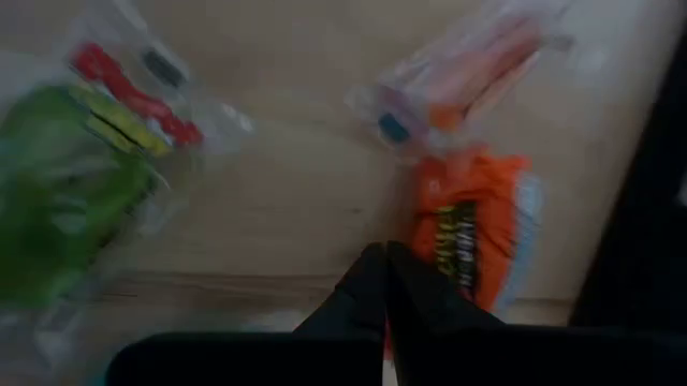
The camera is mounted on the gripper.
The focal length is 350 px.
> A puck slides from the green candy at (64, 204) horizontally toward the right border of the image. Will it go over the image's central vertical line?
Yes
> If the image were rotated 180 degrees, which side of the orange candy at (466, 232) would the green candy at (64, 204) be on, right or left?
Right
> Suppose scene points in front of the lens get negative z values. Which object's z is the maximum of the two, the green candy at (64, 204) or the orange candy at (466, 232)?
The green candy
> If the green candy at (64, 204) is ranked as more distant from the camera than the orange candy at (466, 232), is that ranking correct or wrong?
Wrong
